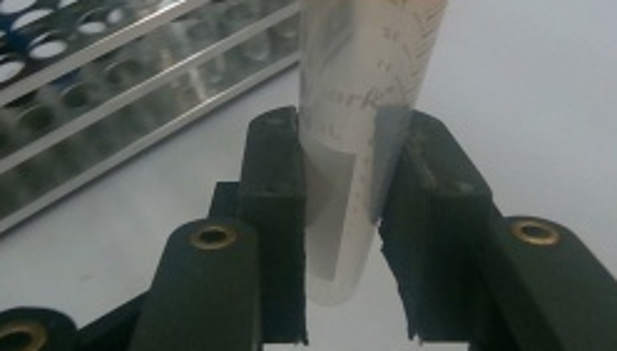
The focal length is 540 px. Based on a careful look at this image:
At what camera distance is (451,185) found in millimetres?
80

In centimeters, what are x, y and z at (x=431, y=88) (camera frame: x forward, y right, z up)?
(28.9, 6.6, 4.7)

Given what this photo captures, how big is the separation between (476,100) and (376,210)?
204 millimetres

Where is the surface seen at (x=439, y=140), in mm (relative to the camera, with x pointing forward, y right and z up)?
(93, 22, 6)

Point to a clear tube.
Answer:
(361,95)

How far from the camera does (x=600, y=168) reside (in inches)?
9.55

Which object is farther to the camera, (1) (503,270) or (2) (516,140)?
(2) (516,140)

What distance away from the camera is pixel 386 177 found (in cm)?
8.8

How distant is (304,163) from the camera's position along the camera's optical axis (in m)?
0.09

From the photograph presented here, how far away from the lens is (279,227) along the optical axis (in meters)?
0.08

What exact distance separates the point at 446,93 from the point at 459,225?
0.22m

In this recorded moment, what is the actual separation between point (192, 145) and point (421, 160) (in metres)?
0.21

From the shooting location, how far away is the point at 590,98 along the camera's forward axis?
0.27m

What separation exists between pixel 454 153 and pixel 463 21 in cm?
25.9

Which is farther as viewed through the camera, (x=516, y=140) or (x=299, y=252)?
(x=516, y=140)

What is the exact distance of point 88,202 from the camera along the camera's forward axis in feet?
0.87

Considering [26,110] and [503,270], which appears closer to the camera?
[503,270]

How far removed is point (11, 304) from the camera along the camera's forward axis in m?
0.23
